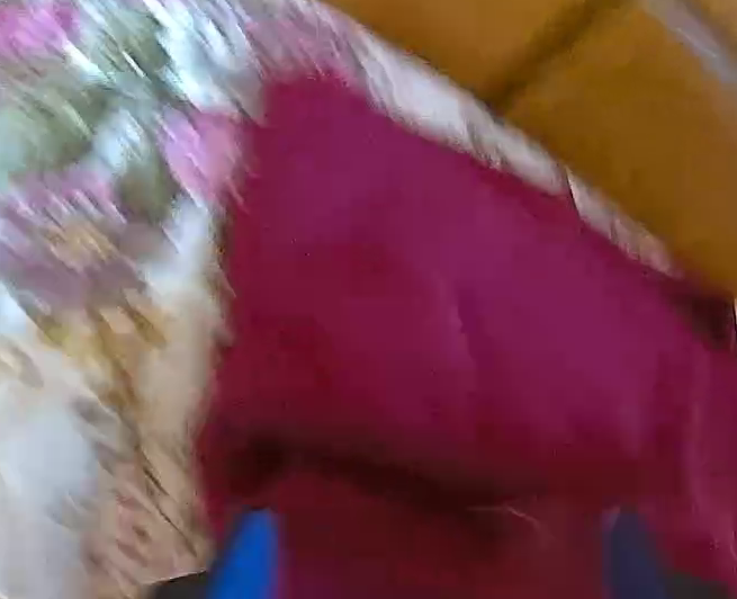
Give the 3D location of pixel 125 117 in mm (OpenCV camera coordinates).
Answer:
(-93, -69, 246)

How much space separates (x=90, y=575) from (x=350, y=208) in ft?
0.50

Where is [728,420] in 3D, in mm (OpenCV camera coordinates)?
(183, 60, 315)

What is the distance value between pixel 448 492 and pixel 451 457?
0.040 feet

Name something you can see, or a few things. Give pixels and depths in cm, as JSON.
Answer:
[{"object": "magenta garment", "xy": [441, 328], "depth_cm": 24.1}]

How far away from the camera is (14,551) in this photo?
5.82 inches

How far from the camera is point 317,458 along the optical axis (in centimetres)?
19.9

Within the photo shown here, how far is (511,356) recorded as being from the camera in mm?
253

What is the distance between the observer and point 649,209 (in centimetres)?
54.7

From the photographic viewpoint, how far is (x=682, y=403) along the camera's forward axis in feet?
0.97

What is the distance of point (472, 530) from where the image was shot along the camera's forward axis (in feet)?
0.69

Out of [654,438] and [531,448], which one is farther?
[654,438]

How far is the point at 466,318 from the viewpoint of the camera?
0.25 m

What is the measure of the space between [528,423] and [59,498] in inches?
6.34

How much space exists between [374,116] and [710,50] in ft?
1.03

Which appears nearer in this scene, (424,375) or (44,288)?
(44,288)

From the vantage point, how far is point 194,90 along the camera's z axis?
10.74 inches
